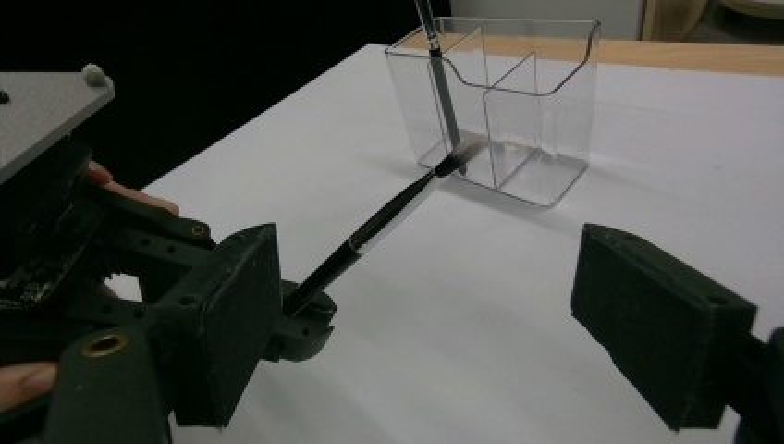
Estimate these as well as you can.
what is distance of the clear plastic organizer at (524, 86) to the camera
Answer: The camera sees the clear plastic organizer at (524, 86) at a depth of 271 millimeters.
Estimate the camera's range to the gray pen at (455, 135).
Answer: The distance between the lens and the gray pen at (455, 135) is 288 millimeters.
